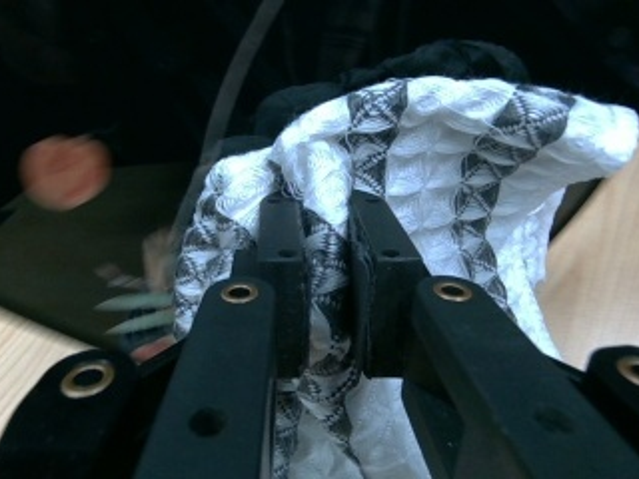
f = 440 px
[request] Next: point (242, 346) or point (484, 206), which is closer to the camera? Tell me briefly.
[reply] Point (242, 346).
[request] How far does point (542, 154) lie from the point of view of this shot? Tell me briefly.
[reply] Depth: 101 mm.
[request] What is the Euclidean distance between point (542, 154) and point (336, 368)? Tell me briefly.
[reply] It comes to 67 mm.
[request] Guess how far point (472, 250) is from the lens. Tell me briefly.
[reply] Roughly 119 mm from the viewpoint.
